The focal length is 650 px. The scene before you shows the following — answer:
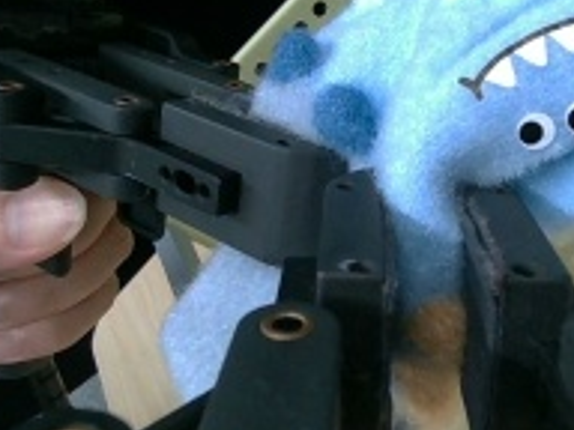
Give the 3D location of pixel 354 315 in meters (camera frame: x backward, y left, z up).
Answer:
(-0.068, -0.007, -0.010)

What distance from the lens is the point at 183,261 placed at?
290mm

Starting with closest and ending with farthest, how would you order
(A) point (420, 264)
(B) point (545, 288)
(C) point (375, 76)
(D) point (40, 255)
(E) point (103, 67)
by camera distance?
(B) point (545, 288) → (A) point (420, 264) → (C) point (375, 76) → (D) point (40, 255) → (E) point (103, 67)

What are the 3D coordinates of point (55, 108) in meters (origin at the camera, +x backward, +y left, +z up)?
(-0.134, 0.046, 0.022)

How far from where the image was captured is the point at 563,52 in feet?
0.255

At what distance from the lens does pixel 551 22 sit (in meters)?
0.079

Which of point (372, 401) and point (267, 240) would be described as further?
point (267, 240)

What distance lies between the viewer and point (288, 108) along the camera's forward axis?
0.131 m

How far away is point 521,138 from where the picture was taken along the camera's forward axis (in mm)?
82

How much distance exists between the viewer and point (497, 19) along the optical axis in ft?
0.275

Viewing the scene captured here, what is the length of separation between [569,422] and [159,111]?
0.099 metres

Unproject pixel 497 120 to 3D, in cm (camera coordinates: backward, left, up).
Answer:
(-8.2, -2.8, 1.2)

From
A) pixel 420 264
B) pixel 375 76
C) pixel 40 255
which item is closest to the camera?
pixel 420 264

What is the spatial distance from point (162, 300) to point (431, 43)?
1.106 ft

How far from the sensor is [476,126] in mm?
83

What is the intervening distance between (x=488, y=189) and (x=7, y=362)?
0.537 ft

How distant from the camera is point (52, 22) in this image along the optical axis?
17.4 cm

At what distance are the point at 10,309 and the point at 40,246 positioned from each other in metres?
0.046

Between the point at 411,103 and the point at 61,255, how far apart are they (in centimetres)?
9.3

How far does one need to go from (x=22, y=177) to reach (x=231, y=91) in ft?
0.166

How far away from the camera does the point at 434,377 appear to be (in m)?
0.083

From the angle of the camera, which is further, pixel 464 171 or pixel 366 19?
pixel 366 19

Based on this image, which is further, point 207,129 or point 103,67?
point 103,67
